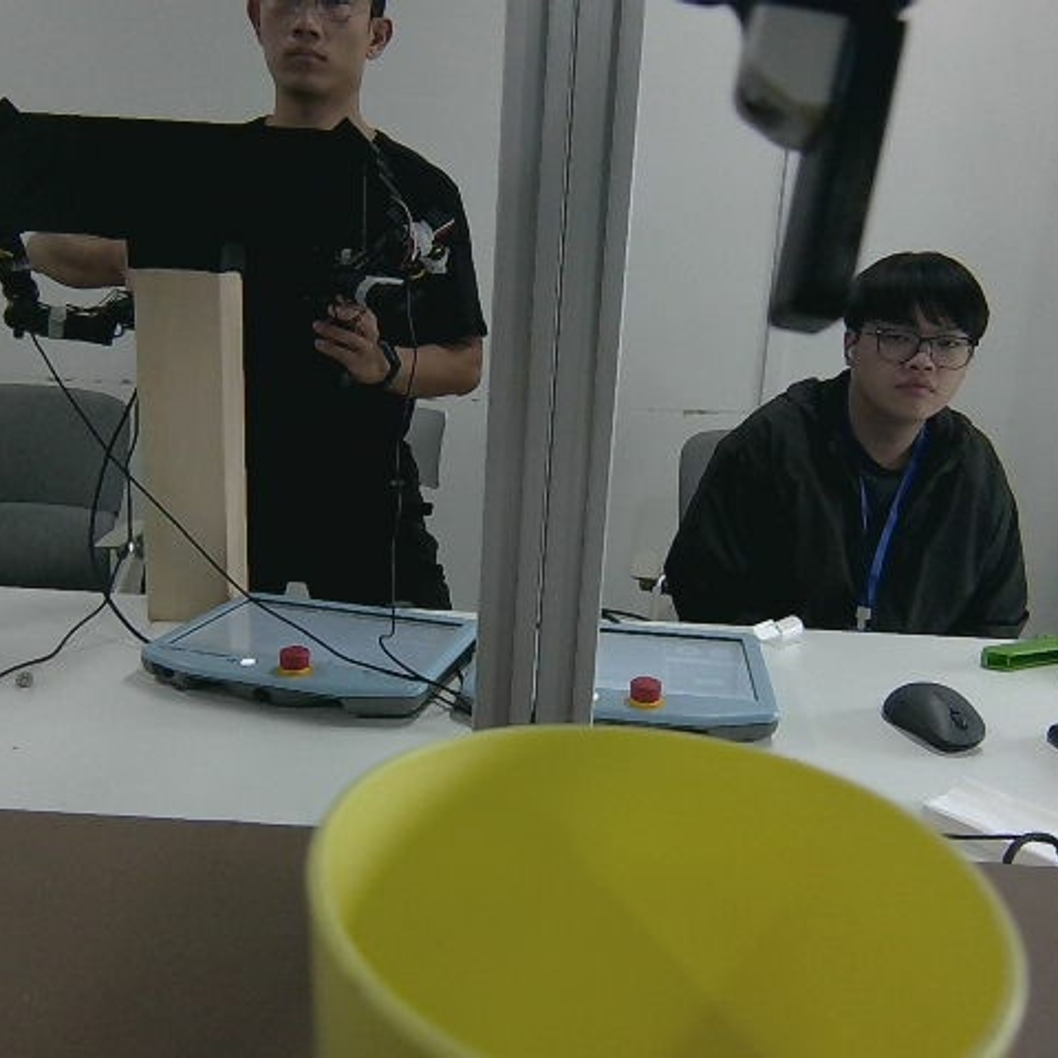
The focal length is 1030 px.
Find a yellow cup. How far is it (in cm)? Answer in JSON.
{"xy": [532, 891], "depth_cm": 13.8}
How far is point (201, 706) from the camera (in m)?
0.97
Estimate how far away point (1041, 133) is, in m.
2.15
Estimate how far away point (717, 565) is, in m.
1.56
